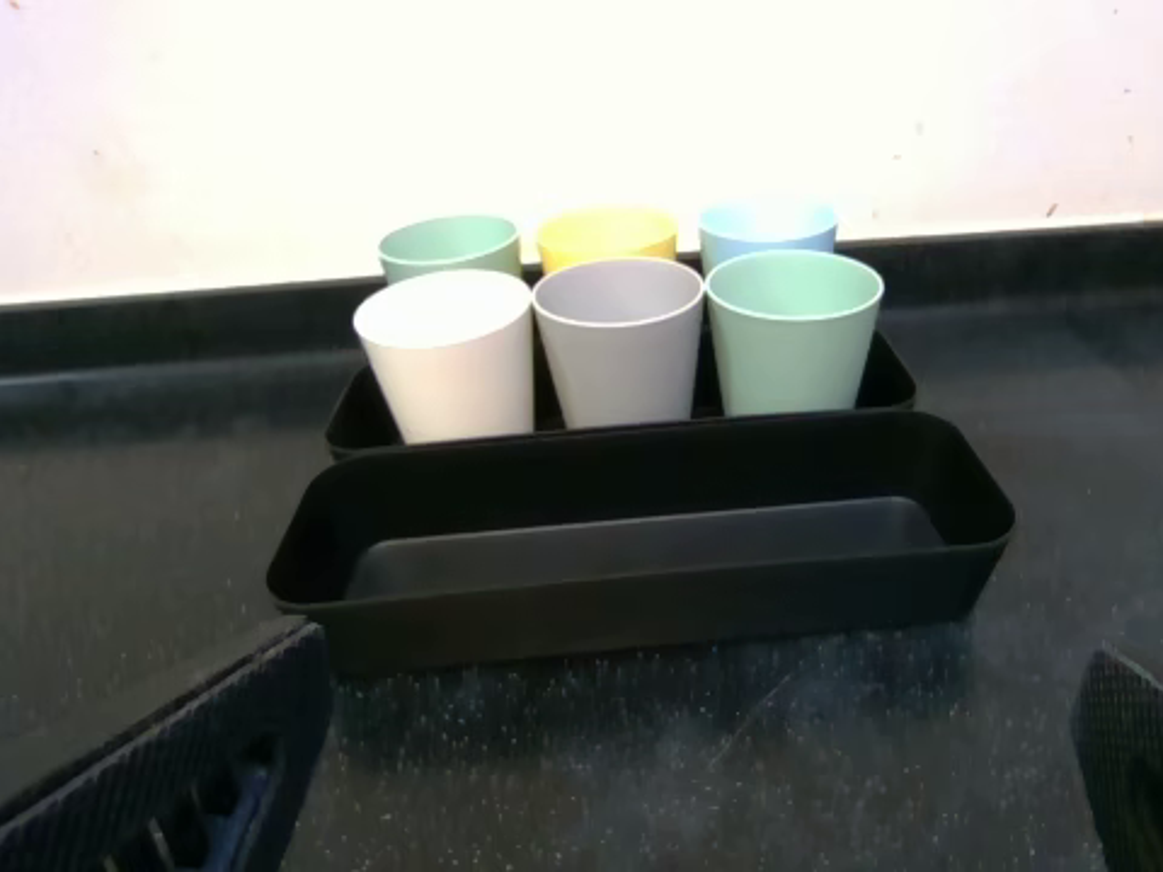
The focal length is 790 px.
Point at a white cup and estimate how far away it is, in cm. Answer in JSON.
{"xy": [432, 350], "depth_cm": 32.2}
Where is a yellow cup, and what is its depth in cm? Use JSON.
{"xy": [621, 226], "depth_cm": 46.8}
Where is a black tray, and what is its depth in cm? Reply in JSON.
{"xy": [696, 531], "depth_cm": 34.7}
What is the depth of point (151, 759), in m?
0.07
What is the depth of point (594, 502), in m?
0.35
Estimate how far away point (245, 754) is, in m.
0.08
